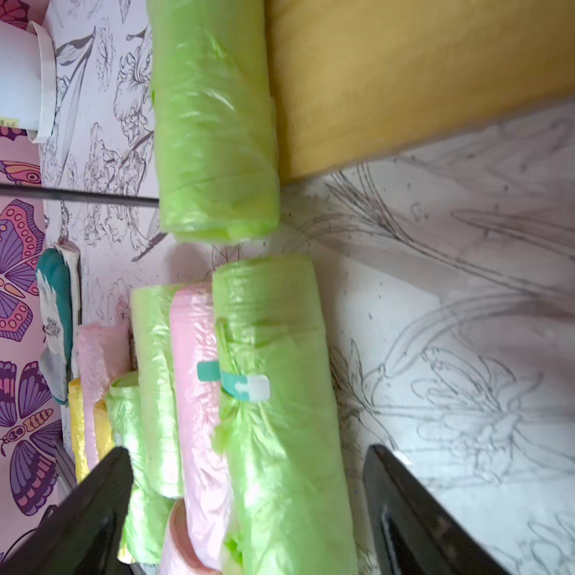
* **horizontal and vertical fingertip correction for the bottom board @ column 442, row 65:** 65 millimeters to the right and 100 millimeters up
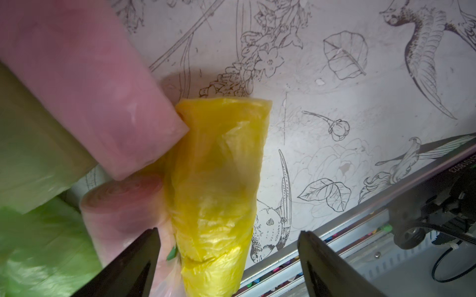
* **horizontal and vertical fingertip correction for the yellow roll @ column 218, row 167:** 7 millimeters to the left and 34 millimeters up
